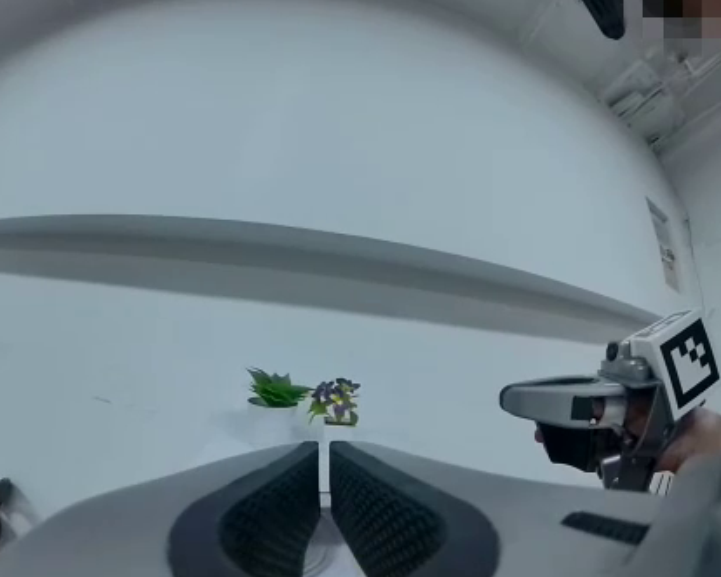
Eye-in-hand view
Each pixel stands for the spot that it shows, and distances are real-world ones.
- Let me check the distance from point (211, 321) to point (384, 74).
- 38 in
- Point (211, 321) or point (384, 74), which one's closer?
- point (211, 321)
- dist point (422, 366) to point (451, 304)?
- 9 in
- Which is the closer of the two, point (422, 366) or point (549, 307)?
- point (422, 366)
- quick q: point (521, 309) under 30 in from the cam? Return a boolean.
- false
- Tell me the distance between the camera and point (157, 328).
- 24 in
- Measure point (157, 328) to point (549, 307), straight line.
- 53 in
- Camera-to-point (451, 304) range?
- 33 in
